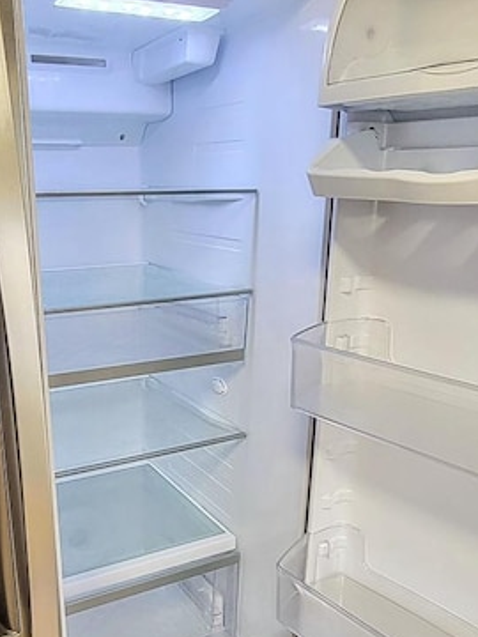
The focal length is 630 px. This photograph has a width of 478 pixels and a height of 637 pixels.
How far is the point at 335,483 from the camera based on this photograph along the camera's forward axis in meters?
1.14

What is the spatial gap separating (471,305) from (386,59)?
348 mm

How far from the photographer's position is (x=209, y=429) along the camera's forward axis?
141cm

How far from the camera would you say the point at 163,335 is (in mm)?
1423

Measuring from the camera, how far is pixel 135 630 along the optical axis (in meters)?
1.43

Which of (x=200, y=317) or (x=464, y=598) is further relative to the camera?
(x=200, y=317)

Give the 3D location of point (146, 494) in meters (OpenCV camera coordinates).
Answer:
(-0.25, 0.47, 1.58)

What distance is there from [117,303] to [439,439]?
559mm

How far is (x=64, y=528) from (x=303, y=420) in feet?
2.21

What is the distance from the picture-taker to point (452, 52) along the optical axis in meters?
0.87

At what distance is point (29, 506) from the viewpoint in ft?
2.48

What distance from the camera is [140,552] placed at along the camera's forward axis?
1.26m

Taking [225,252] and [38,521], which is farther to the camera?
[225,252]

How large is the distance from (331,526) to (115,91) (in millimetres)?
989

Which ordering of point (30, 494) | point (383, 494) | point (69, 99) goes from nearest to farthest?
1. point (30, 494)
2. point (383, 494)
3. point (69, 99)

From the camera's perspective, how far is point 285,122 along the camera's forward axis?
114 cm

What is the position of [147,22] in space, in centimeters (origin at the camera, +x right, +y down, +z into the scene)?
(-17, -51, 117)

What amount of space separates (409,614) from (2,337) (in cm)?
79

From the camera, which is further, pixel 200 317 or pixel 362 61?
pixel 200 317

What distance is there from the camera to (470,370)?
3.07 ft

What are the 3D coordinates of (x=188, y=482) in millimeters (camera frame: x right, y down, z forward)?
(-135, 428, 1562)

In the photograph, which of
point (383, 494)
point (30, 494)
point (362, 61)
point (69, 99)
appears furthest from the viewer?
point (69, 99)

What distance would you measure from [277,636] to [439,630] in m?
0.41
